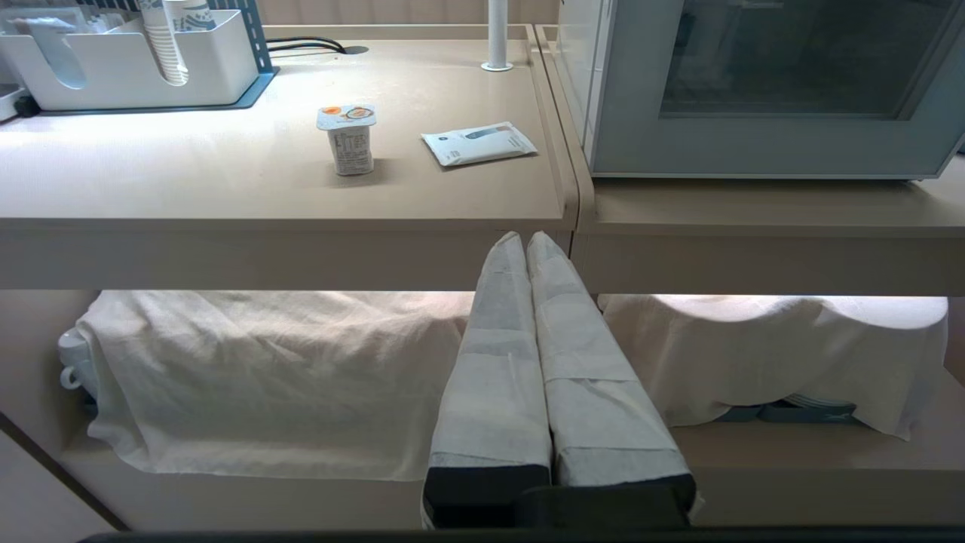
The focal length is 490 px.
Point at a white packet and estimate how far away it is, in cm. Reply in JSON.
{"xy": [494, 142], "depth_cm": 61.8}
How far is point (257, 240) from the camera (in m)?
0.512
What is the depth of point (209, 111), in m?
0.719
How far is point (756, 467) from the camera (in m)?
0.833
